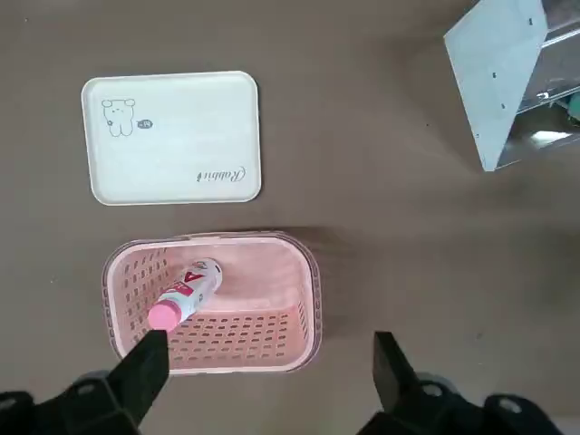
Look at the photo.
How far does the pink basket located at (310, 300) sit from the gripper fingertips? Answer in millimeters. The pink basket located at (310, 300) is located 320 millimeters from the end effector's fingertips.
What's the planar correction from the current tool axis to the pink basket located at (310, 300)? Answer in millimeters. Aligning the claw with the pink basket located at (310, 300) in the gripper's own frame takes 28 millimeters right and 93 millimeters down.
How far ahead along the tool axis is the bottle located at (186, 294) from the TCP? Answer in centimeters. For the fingertips to be even with the bottle located at (186, 294), the arm must advance 33 centimeters.
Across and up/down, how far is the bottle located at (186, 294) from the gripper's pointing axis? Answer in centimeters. In the gripper's own frame, pointing the fingers straight at the bottle located at (186, 294) calls for a shift of 15 centimeters left and 9 centimeters down.
